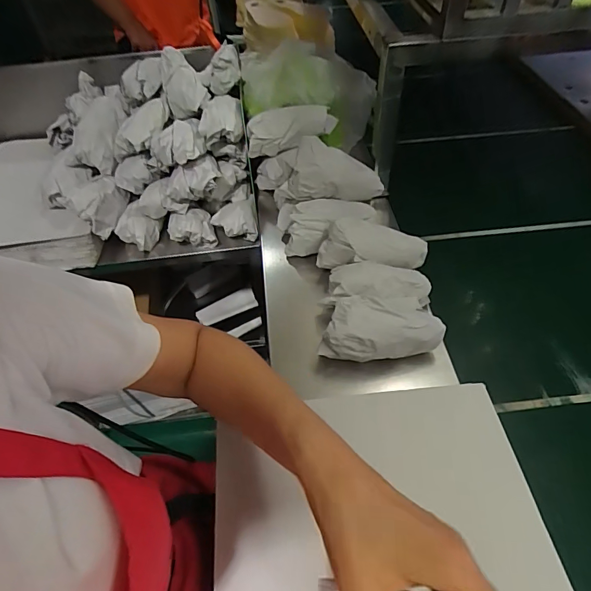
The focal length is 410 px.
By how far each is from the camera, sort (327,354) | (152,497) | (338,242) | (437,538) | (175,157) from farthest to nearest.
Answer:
(175,157)
(338,242)
(327,354)
(152,497)
(437,538)

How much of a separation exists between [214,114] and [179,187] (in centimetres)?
14.5

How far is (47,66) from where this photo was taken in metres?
0.820

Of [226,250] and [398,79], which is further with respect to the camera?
[226,250]

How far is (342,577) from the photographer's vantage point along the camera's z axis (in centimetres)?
20.6

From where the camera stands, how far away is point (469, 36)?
1.835ft

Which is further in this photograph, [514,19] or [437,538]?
[514,19]

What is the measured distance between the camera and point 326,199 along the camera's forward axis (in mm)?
636

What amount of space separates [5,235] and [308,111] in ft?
2.227

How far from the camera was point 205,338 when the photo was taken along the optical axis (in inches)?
15.69

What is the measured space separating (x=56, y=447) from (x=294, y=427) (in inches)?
5.78

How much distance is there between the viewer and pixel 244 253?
2.551 feet

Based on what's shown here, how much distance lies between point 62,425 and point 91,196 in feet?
1.820

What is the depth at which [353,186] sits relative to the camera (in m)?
0.635

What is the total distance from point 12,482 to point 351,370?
401 millimetres

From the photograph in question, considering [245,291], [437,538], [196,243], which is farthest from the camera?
[245,291]

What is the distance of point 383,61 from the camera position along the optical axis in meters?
0.599

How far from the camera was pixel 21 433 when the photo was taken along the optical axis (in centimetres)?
22.3

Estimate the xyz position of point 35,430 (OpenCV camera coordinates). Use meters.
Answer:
(-0.148, 0.077, 0.233)

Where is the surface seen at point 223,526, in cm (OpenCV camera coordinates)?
(-6.6, 21.4, 37.9)

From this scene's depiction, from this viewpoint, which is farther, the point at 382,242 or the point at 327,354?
the point at 382,242

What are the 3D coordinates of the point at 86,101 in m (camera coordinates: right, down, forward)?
(-0.393, -0.365, 0.769)

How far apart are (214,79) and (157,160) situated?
0.179 metres
